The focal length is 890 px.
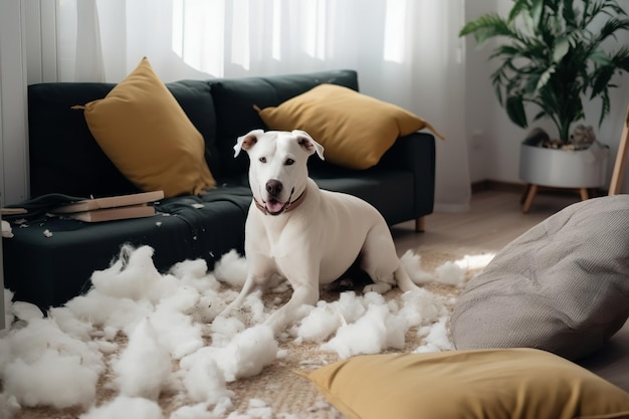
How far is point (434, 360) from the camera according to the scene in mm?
2221

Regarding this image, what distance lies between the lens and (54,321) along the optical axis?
104 inches

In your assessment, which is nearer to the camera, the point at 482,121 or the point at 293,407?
the point at 293,407

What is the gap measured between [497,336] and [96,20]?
2.13 meters

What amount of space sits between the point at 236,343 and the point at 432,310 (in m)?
0.84

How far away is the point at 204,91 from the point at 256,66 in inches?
26.7

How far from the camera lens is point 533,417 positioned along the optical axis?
1.97 metres

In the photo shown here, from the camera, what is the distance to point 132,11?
3971 mm

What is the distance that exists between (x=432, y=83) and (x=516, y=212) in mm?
905

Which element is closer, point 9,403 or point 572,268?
point 9,403

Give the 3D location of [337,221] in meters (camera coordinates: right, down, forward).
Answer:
(0.08, 0.04, 3.16)

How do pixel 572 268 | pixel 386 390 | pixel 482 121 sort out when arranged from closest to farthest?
pixel 386 390
pixel 572 268
pixel 482 121

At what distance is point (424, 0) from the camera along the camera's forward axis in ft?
16.9

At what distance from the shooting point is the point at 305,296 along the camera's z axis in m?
2.99

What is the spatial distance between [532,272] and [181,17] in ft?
7.07

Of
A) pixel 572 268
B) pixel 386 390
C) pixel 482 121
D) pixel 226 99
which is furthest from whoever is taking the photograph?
pixel 482 121

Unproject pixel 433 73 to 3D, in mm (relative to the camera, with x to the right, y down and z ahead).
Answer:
(697, -794, 5188)

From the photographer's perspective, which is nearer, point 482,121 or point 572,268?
point 572,268

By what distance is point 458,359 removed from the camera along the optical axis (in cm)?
224

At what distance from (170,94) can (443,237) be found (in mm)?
1600

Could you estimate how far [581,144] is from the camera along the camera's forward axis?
16.8 feet

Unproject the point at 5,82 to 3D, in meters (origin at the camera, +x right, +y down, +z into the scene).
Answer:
(-1.11, -0.46, 3.20)

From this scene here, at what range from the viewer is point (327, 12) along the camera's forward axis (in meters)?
4.91
